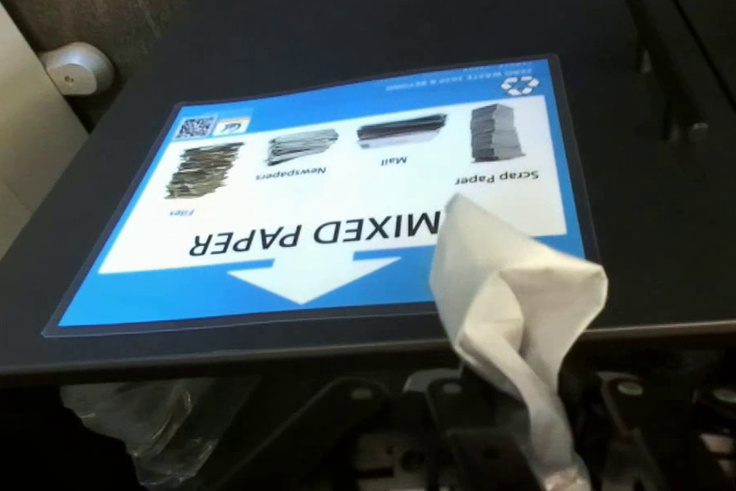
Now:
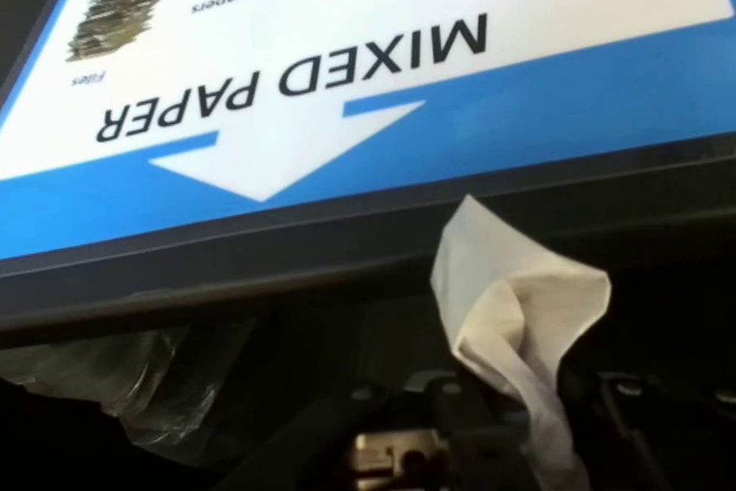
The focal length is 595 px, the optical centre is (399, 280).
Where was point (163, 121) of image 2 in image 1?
[236, 248]
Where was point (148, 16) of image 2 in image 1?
[224, 177]
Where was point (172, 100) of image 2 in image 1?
[242, 235]
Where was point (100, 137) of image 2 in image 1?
[192, 253]
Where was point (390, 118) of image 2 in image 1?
[381, 264]
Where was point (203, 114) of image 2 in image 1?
[264, 247]
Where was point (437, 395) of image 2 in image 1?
on the gripper
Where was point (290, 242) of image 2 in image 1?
[317, 328]
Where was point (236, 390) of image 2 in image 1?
[226, 450]
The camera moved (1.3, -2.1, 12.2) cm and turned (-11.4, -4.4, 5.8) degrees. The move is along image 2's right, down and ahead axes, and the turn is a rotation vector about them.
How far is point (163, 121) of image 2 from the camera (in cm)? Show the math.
In image 1: (236, 248)
Lens distortion: small
With the camera's turn undone = (236, 248) rotated by (11.4, 4.4, -5.8) degrees = (272, 143)
Disparity in x = 272 - 163 = 109 px
Pixels from centre = 272 - 399 = -127 px
Depth = (focal length * move right - pixels from centre * move ahead) / disparity = (595 * 1.3 - (-127) * 12.2) / 109 = (773.5 - (-1549.4)) / 109 = 2322.9 / 109 = 21.3 cm
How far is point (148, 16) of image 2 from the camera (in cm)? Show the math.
In image 1: (224, 177)
Lens distortion: small
With the camera's turn undone = (224, 177) rotated by (11.4, 4.4, -5.8) degrees = (249, 70)
Disparity in x = 249 - 148 = 101 px
Pixels from centre = 249 - 399 = -150 px
Depth = (focal length * move right - pixels from centre * move ahead) / disparity = (595 * 1.3 - (-150) * 12.2) / 101 = (773.5 - (-1830)) / 101 = 2603.5 / 101 = 25.8 cm
